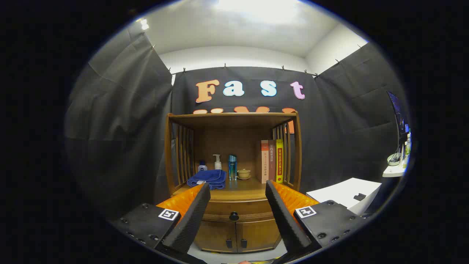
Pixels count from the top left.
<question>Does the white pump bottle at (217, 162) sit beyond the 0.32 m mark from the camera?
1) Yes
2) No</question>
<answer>1)</answer>
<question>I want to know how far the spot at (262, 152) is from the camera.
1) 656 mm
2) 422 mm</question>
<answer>1)</answer>
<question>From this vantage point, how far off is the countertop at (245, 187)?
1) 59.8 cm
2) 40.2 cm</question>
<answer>1)</answer>
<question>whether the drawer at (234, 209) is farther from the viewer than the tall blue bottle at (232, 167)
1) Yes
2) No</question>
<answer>2)</answer>
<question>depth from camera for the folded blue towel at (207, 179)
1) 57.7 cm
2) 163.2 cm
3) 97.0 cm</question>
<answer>1)</answer>
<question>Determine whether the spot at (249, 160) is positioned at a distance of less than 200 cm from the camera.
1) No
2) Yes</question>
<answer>2)</answer>
